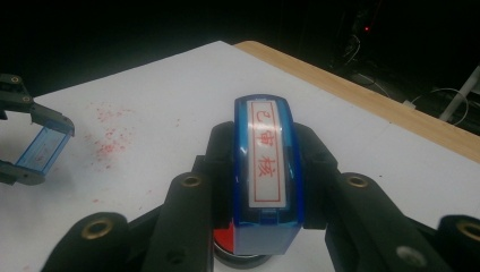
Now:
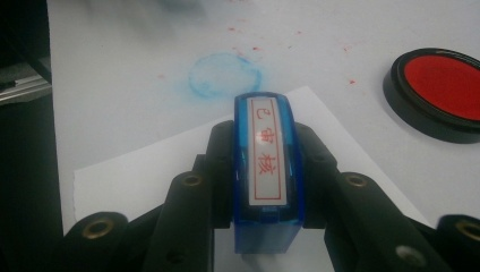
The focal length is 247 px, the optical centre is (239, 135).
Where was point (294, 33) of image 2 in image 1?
[146, 192]
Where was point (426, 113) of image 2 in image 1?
[221, 254]
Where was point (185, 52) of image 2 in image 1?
[52, 235]
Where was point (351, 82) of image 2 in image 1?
hidden
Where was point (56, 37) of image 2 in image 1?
out of view
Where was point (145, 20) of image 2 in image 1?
[20, 208]
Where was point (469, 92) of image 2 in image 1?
hidden
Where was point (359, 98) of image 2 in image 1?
hidden
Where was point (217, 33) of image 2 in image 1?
[83, 207]
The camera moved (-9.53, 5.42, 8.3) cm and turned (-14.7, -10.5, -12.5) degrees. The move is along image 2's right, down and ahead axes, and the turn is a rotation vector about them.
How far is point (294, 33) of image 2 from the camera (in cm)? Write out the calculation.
Same point in image 1: (146, 192)
Lens distortion: small
Corrected for the turn = (146, 192) rotated by (14.7, 10.5, 12.5) degrees = (193, 112)
Disparity in x = 193 - 294 = -101 px
Pixels from centre = 193 - 239 = -46 px
Depth = (focal length * move right - pixels from centre * move ahead) / disparity = (247 * (-9.53) - (-46) * 8.3) / (-101) = (-2353.91 - (-381.8)) / (-101) = -1972.11 / (-101) = 19.5 cm
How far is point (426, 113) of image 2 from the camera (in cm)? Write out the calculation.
Same point in image 1: (221, 254)
Lens distortion: small
Corrected for the turn = (221, 254) rotated by (14.7, 10.5, 12.5) degrees = (249, 182)
Disparity in x = 249 - 426 = -177 px
Pixels from centre = 249 - 239 = 10 px
Depth = (focal length * move right - pixels from centre * move ahead) / disparity = (247 * (-9.53) - 10 * 8.3) / (-177) = (-2353.91 - 83) / (-177) = -2436.91 / (-177) = 13.8 cm
